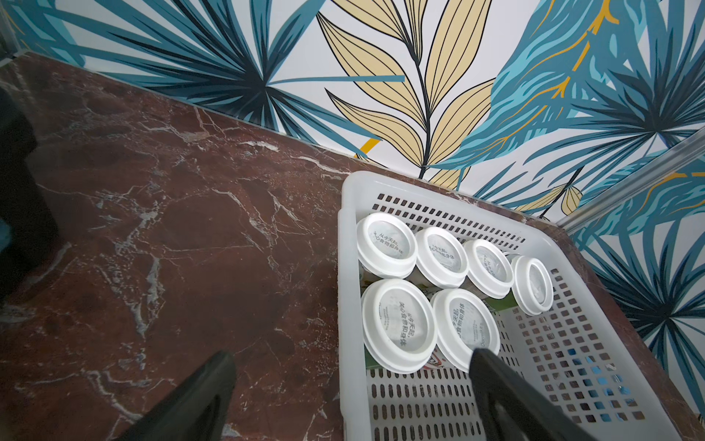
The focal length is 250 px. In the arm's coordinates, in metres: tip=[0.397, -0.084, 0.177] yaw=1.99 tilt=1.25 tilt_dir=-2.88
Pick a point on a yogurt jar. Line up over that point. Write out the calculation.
Yogurt jar: pixel (400, 331)
Where the gripper would land: (265, 415)
Gap right in the picture ≈ 0.086 m
Gap up in the picture ≈ 0.050 m
Picture right, in the arm's axes = (cos(yaw), sin(yaw)) = (cos(1.99), sin(1.99)) = (-0.407, 0.913)
Picture up, in the arm's axes = (-sin(yaw), cos(yaw)) = (-0.913, -0.407)
Move = gap right * picture right + gap up * picture up = 0.086 * (-0.407, 0.913) + 0.050 * (-0.913, -0.407) = (-0.081, 0.058) m
New position = tip + move = (0.397, -0.084) + (-0.081, 0.058) = (0.316, -0.026) m
Distance to move = sqrt((-0.081)^2 + 0.058^2) = 0.100 m
Lined up before the move (within 0.02 m)? 0.100 >= 0.02, so no
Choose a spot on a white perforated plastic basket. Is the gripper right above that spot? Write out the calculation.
White perforated plastic basket: pixel (564, 350)
Where the gripper would land: (265, 415)
Gap right in the picture ≈ 0.350 m
Gap up in the picture ≈ 0.073 m
Picture right, in the arm's axes = (cos(yaw), sin(yaw)) = (cos(1.99), sin(1.99)) = (-0.407, 0.913)
Picture up, in the arm's axes = (-sin(yaw), cos(yaw)) = (-0.913, -0.407)
Move = gap right * picture right + gap up * picture up = 0.350 * (-0.407, 0.913) + 0.073 * (-0.913, -0.407) = (-0.209, 0.290) m
New position = tip + move = (0.397, -0.084) + (-0.209, 0.290) = (0.188, 0.206) m
Distance to move = sqrt((-0.209)^2 + 0.290^2) = 0.357 m
Lined up (within 0.02 m)? 0.357 >= 0.02, so no
